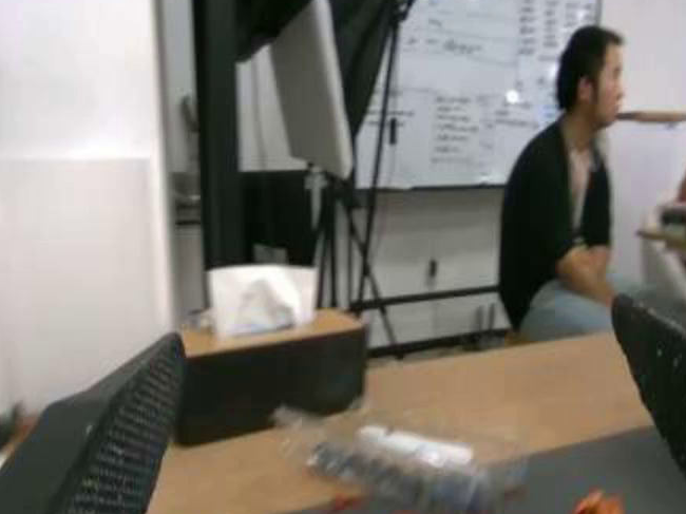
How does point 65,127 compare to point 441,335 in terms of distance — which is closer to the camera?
point 65,127

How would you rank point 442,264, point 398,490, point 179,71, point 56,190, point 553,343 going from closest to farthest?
point 398,490, point 56,190, point 553,343, point 179,71, point 442,264

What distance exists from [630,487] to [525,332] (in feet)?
4.891

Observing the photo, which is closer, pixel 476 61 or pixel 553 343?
pixel 553 343

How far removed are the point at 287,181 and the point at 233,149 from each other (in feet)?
5.964

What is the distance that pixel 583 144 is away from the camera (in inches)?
74.30

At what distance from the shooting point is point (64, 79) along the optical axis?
1.877 ft

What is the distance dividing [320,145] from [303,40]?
19.2 centimetres

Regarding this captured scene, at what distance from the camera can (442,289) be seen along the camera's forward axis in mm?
3055

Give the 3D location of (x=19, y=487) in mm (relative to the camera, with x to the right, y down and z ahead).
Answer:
(-48, 26, 75)

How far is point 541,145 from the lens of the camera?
1.915 metres

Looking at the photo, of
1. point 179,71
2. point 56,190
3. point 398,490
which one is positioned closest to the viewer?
point 398,490

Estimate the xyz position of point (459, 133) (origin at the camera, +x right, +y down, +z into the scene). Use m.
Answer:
(0.612, -0.481, 2.699)

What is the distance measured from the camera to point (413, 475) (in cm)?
43.5

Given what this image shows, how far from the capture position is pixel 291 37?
4.240 ft

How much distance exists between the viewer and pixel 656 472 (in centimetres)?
48.8

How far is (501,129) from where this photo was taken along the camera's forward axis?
2.779 m

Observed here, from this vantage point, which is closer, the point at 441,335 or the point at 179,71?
the point at 179,71

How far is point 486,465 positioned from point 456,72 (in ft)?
7.716

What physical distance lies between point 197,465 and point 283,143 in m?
2.179

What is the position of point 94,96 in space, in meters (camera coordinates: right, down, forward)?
(-0.278, -0.134, 0.583)

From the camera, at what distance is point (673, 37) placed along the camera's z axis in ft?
10.542

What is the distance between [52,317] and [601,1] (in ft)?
10.222
